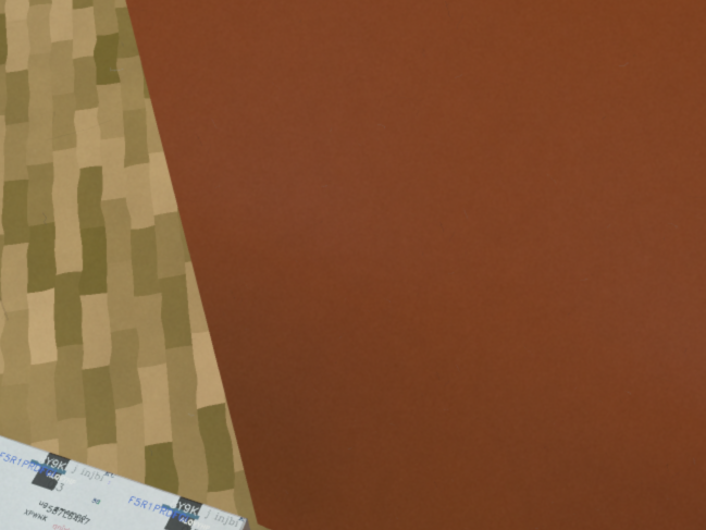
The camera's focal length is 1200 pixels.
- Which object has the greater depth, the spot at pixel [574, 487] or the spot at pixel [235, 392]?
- the spot at pixel [235, 392]
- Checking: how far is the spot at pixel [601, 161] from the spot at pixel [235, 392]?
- approx. 0.254 meters
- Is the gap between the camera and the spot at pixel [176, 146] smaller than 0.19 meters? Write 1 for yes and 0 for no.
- 0
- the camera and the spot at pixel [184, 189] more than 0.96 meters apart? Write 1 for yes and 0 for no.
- 0
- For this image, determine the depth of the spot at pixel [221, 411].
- approx. 0.670 meters
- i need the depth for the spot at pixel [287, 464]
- approx. 0.550 meters
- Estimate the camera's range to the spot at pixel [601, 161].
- approx. 0.304 meters
